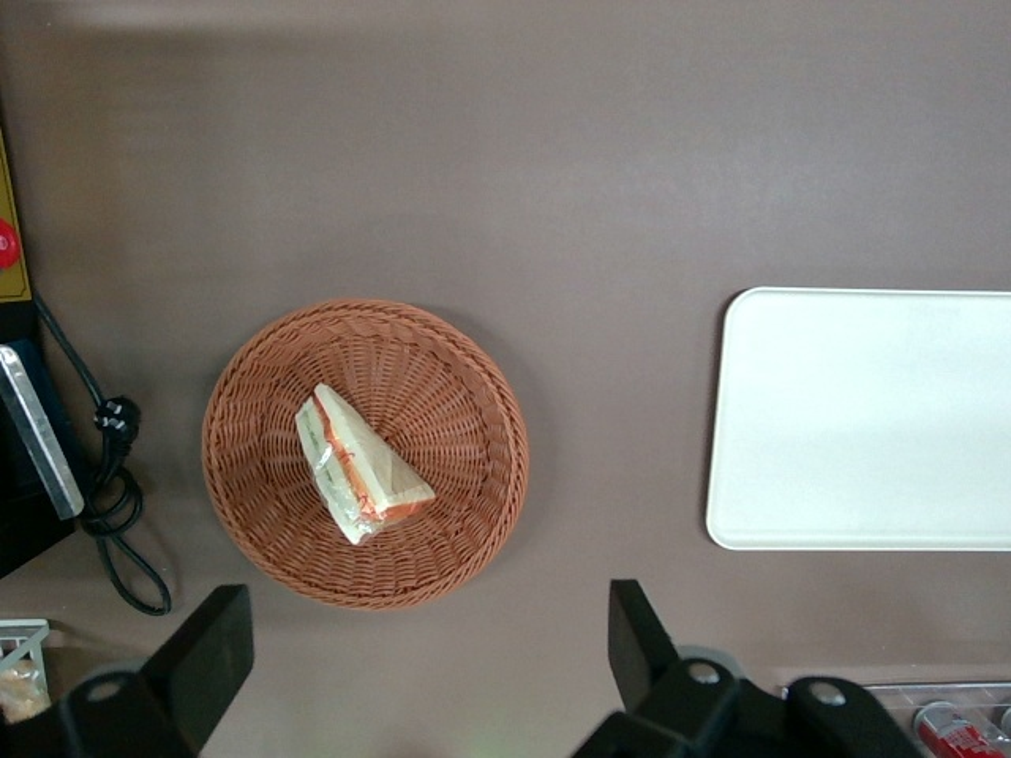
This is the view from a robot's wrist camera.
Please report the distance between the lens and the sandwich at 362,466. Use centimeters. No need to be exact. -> 50cm
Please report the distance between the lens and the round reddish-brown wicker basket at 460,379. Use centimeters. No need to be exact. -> 57cm
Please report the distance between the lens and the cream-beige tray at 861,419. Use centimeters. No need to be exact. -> 60cm
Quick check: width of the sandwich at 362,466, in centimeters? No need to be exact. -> 7cm
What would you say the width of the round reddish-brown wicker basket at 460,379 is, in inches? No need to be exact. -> 12in
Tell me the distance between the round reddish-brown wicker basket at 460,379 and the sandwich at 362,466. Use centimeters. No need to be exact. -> 13cm
